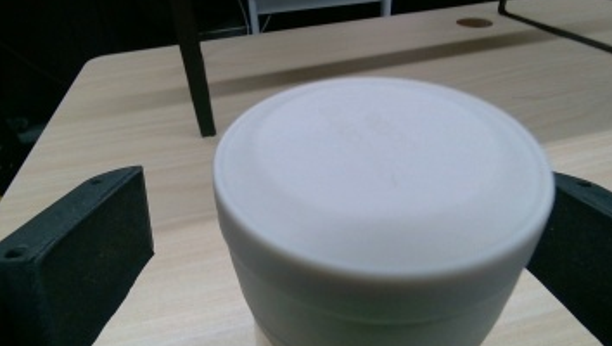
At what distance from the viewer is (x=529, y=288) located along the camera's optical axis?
0.614 feet

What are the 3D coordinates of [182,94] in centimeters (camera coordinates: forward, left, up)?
(39.4, 13.2, 8.4)

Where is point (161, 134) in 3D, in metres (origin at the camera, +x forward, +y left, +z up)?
(0.325, 0.126, 0.034)

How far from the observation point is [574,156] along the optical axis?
0.27 meters

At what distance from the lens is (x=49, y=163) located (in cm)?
29.4

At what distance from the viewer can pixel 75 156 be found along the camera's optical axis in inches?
11.83

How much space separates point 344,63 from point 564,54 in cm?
25.6

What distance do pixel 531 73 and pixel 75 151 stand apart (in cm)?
44.7

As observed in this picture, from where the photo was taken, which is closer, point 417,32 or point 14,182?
point 14,182

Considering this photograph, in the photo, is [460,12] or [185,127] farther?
[460,12]

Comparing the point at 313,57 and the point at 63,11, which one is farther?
the point at 63,11

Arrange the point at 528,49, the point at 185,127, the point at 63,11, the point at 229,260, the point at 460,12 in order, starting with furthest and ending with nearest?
the point at 63,11 → the point at 460,12 → the point at 528,49 → the point at 185,127 → the point at 229,260

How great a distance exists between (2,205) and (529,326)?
12.71 inches

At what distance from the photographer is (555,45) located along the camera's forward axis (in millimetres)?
459

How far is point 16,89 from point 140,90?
1534mm

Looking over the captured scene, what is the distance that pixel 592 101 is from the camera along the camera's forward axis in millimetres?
341

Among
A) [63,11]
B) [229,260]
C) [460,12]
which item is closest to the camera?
[229,260]

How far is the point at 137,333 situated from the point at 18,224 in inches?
5.13

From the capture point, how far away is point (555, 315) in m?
0.17

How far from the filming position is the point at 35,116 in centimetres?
160.3

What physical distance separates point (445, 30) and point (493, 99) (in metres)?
0.22

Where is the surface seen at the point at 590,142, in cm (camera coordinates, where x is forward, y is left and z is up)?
(28.6, -21.5, 2.3)

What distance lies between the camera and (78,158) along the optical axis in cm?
29.9
